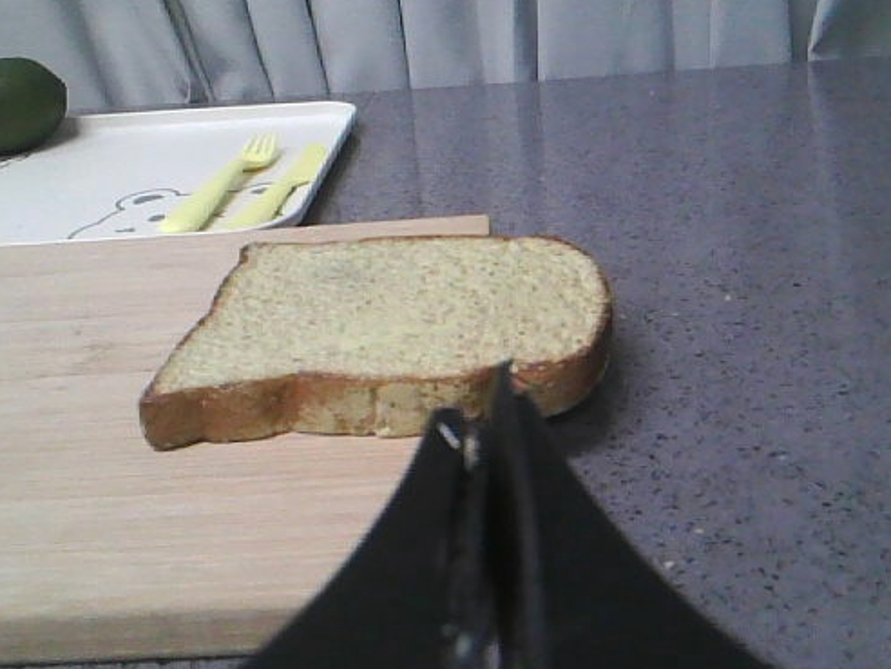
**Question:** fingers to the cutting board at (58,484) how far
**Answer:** About 18.8 centimetres from the cutting board.

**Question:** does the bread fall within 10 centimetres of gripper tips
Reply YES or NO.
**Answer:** NO

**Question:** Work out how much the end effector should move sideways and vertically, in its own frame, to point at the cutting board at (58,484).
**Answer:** The gripper should go 12.0 centimetres left and 8.7 centimetres down.

